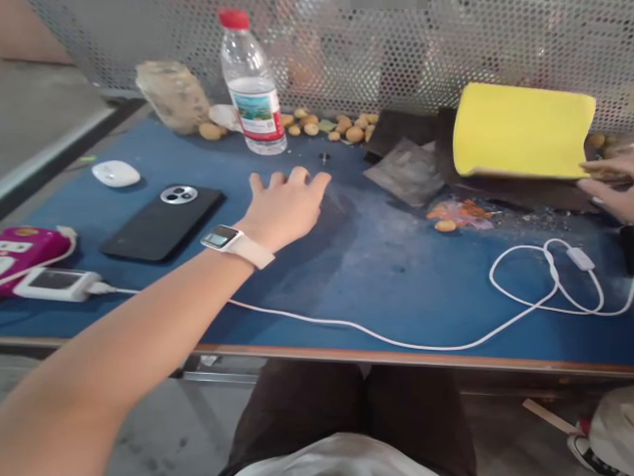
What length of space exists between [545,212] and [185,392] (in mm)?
1192

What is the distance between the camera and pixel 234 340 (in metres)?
0.326

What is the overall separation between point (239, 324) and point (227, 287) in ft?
0.180

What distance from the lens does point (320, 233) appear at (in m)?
0.417

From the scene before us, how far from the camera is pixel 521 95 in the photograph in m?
0.460

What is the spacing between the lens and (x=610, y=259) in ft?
1.182

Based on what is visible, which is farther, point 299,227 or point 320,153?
point 320,153

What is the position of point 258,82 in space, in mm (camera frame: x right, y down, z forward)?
(-74, -277, 469)

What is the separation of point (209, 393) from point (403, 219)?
1024mm

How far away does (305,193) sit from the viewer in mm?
387

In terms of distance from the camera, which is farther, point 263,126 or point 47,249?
point 263,126

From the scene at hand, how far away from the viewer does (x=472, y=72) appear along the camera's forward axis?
525mm

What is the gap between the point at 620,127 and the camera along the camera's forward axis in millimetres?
534

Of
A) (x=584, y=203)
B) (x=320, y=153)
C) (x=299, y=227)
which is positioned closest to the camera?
(x=299, y=227)

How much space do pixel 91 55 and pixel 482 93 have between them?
0.655 meters

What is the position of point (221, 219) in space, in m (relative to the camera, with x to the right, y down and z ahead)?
(-0.124, -0.032, 0.458)

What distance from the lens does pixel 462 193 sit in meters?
0.463

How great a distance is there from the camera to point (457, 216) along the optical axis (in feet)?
1.414

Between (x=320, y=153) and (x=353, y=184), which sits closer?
(x=353, y=184)

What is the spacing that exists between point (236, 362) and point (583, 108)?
1.276 meters

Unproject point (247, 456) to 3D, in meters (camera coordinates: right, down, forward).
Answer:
(-0.099, 0.419, 0.442)

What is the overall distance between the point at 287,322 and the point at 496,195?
15.54 inches

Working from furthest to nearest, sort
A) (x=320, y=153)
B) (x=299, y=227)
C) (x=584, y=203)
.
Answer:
1. (x=320, y=153)
2. (x=584, y=203)
3. (x=299, y=227)
